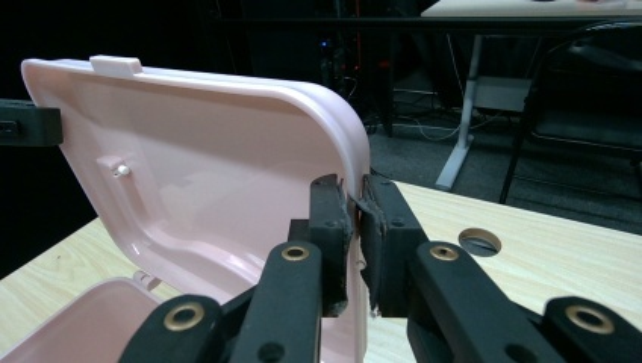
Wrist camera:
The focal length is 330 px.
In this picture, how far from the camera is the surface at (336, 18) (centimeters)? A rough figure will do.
Roughly 109cm from the viewpoint.

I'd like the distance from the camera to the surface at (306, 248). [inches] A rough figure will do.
Estimated at 3in.

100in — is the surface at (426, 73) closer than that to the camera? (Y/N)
Y

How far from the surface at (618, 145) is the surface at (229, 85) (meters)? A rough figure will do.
Approximately 1.21m.

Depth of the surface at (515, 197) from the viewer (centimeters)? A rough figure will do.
140cm, roughly.

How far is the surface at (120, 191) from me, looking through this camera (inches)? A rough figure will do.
I'd say 9in.

